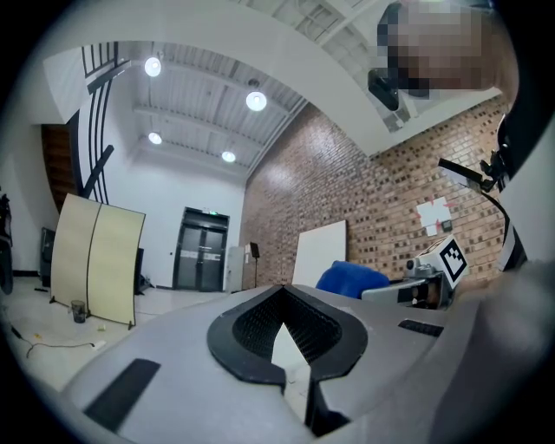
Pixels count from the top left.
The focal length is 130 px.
additional distance the spot at x=227, y=133 beyond the spot at x=327, y=161	2.22 metres
depth reading for the spot at x=213, y=179	5.57 metres
the spot at x=283, y=225 depth beyond the spot at x=316, y=154	0.50 metres
the spot at x=260, y=166 camera distance	5.15 metres
sensor-to-spot at x=192, y=180 distance	4.99 metres
spatial distance the spot at x=327, y=161 to the spot at x=192, y=180	5.52 metres
real distance the spot at x=227, y=133 to the spot at x=260, y=166	1.87 metres
